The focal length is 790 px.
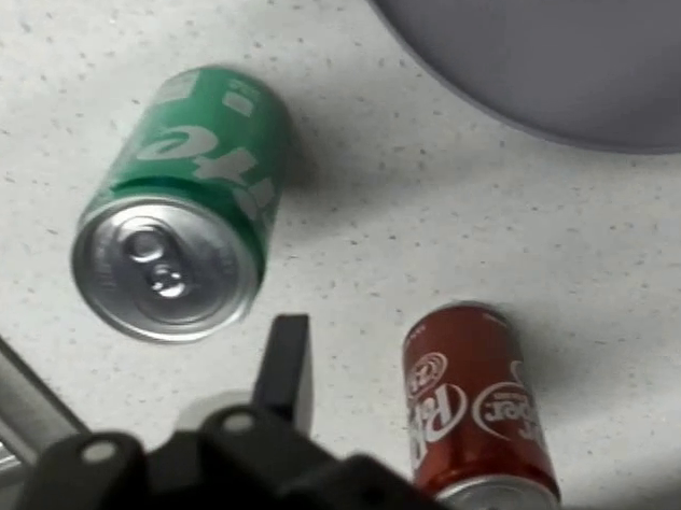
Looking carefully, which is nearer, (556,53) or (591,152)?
(556,53)

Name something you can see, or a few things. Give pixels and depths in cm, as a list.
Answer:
- green can [197, 154]: 23.9 cm
- dark red can [476, 397]: 31.4 cm

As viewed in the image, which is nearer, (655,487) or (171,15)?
(171,15)

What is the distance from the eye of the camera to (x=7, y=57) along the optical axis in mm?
306

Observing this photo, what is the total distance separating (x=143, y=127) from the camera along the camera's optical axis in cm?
26.2

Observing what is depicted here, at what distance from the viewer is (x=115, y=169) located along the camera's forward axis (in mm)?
239

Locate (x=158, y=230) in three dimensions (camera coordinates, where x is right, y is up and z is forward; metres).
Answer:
(-0.051, 0.007, 0.225)

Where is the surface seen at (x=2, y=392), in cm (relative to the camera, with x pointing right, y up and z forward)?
(-16.9, -6.9, 40.4)

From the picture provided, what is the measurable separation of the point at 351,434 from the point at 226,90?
0.694 ft

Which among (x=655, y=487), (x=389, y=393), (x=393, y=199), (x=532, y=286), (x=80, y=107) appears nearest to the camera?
(x=80, y=107)

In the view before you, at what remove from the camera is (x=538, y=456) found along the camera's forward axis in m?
0.298

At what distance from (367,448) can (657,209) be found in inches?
7.71

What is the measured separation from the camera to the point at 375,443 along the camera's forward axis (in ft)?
1.391

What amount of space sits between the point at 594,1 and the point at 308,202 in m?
0.139

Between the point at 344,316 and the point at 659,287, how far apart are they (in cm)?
14.9

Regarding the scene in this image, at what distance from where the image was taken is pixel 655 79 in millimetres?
298

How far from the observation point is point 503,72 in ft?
0.967

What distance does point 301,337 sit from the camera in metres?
0.147
